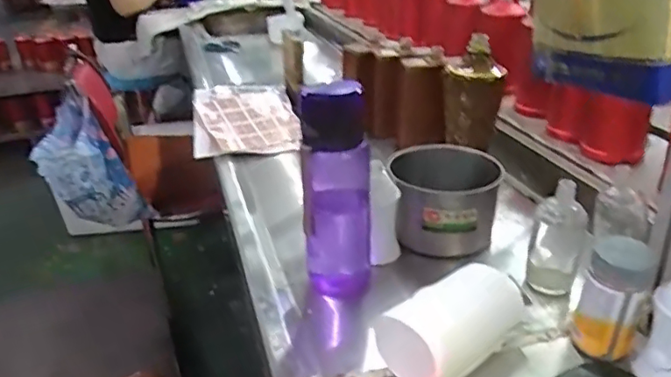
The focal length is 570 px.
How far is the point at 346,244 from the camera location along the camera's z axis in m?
0.613

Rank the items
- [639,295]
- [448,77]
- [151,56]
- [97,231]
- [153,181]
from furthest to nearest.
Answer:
[151,56] > [97,231] > [153,181] > [448,77] > [639,295]

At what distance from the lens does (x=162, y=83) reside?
8.121 feet

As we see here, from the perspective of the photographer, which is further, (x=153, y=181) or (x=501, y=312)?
(x=153, y=181)

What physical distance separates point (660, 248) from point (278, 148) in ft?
2.095

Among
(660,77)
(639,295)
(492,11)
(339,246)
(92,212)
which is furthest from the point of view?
(92,212)

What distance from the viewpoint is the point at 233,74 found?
6.226 ft

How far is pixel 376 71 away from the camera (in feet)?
3.313

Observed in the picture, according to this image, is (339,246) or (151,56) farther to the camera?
(151,56)

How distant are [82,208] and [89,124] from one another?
0.183m

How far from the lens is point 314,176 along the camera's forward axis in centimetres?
54.3

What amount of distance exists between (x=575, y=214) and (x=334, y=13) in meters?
1.897

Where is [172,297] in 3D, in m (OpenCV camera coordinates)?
(-0.500, 0.334, 1.741)

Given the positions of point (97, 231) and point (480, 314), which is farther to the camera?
point (97, 231)

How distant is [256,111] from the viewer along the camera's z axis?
1043mm

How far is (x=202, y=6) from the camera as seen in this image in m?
2.018

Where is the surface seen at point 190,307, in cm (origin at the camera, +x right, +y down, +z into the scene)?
(-44.1, 36.1, 172.8)

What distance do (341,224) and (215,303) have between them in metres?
1.218

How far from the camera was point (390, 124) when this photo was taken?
100.8 cm

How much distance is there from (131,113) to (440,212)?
190.0cm

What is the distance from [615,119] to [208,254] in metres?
1.344

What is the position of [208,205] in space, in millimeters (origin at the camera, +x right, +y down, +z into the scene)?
(-311, 42, 1397)

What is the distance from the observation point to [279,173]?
3.427 ft
